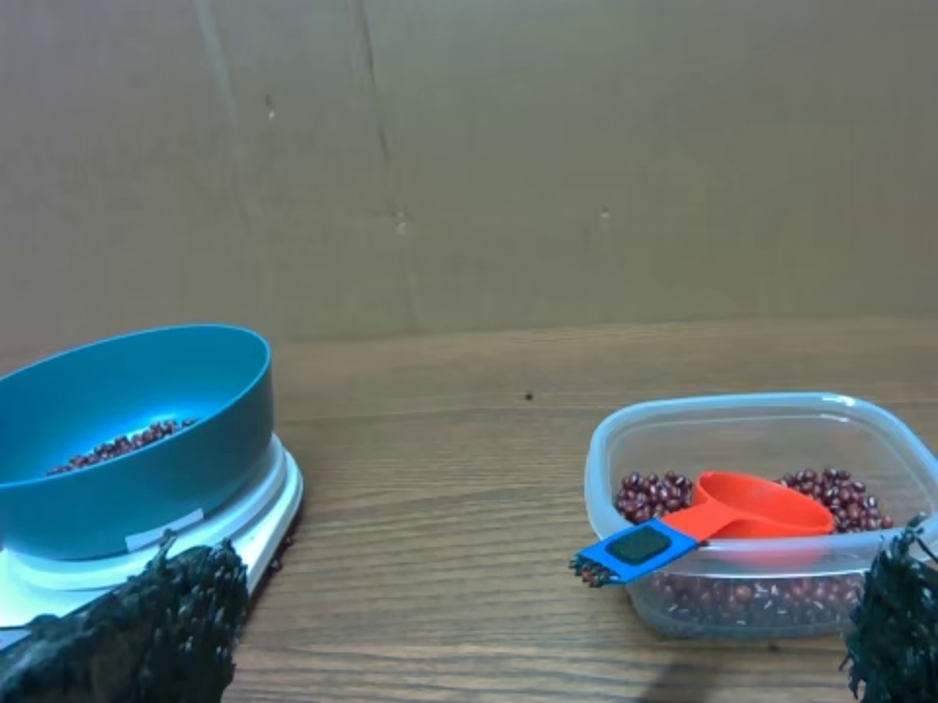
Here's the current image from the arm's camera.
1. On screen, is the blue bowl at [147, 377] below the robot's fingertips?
No.
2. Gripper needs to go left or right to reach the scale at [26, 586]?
Should be left.
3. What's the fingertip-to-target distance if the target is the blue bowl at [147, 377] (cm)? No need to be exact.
I estimate 42 cm.
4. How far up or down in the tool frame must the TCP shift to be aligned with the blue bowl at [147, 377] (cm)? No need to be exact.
Go 12 cm down.
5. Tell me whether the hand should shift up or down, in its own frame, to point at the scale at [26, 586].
You'd move down.
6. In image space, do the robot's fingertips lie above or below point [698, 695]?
The robot's fingertips appear above point [698, 695] in the photo.
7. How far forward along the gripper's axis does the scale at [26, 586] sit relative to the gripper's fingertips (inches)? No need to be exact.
Roughly 7 in.
